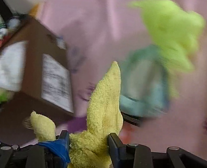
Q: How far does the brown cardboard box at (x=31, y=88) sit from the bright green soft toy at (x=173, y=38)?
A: The segment joining the bright green soft toy at (x=173, y=38) and the brown cardboard box at (x=31, y=88) has a length of 196 mm.
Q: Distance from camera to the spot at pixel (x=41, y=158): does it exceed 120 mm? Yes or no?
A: No.
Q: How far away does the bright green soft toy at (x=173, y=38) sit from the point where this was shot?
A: As far as I can tell, the bright green soft toy at (x=173, y=38) is 206 mm from the camera.
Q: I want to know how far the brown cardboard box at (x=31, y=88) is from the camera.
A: In this image, the depth of the brown cardboard box at (x=31, y=88) is roughly 243 mm.
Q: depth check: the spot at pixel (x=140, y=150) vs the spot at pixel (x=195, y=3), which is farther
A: Given the spot at pixel (x=140, y=150) and the spot at pixel (x=195, y=3), the farther one from the lens is the spot at pixel (x=195, y=3).
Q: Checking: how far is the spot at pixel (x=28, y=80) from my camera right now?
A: Looking through the camera, the spot at pixel (x=28, y=80) is about 245 mm away.
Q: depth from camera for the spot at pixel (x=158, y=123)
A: The image puts the spot at pixel (x=158, y=123) at a depth of 222 mm.
